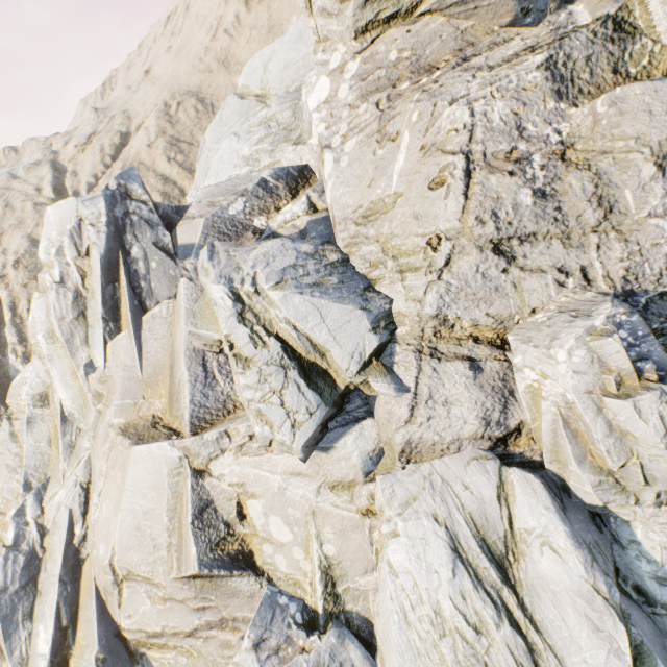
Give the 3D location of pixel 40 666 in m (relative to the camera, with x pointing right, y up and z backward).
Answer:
(-9.38, -10.65, -10.66)

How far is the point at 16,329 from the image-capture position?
17.5m

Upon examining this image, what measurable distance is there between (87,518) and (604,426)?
15.9m

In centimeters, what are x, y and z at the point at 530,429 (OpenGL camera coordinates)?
(446, -218, -754)

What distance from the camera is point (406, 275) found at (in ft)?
27.5

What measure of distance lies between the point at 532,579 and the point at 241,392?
25.6 ft

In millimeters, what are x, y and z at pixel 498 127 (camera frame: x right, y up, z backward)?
(3844, 4790, -7762)

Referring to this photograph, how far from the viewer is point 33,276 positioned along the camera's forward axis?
18938 millimetres

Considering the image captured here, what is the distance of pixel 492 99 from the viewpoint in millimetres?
7777

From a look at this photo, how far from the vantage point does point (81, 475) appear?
12.4m

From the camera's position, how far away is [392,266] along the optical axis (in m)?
8.63

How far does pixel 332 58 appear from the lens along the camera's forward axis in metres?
10.3

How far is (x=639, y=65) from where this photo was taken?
7277mm

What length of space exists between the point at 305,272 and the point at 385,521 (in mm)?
6508

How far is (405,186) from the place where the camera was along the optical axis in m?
8.60

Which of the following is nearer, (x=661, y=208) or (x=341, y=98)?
(x=661, y=208)

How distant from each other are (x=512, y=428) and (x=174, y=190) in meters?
22.3

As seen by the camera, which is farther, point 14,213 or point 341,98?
point 14,213

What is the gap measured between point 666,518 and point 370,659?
7.33 metres

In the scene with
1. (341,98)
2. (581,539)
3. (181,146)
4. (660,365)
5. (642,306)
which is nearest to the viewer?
(660,365)

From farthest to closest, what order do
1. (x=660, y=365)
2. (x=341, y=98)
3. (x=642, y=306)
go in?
(x=341, y=98) → (x=642, y=306) → (x=660, y=365)

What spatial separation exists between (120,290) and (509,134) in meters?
12.5

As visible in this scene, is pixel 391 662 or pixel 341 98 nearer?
pixel 391 662
